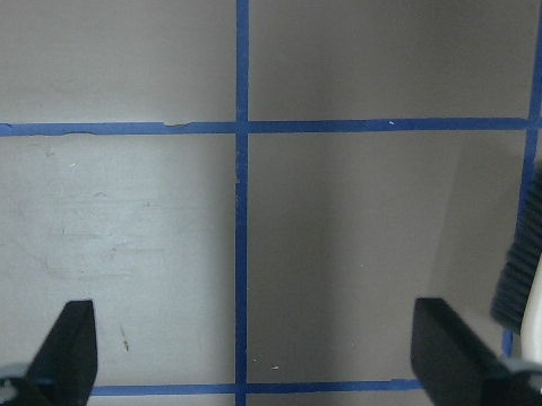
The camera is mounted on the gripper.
What distance is the brush from the camera at? No need to be exact.
Answer:
Approximately 42 cm
Give the horizontal offset in the image from the fingertips to the brush. No need to be exact.
Answer:
Right 23 cm
